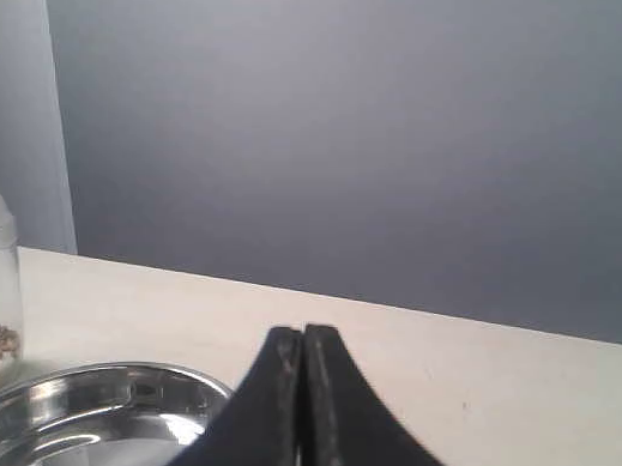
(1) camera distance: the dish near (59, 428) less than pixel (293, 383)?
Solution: no
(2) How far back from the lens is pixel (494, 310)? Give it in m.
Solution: Its depth is about 0.750 m.
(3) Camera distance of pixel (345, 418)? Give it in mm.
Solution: Roughly 83 mm from the viewpoint.
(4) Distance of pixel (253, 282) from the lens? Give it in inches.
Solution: It's 34.3 in away.
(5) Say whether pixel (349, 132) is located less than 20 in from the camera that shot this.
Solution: no
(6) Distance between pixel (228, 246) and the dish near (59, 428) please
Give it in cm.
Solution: Close to 49.3 cm.
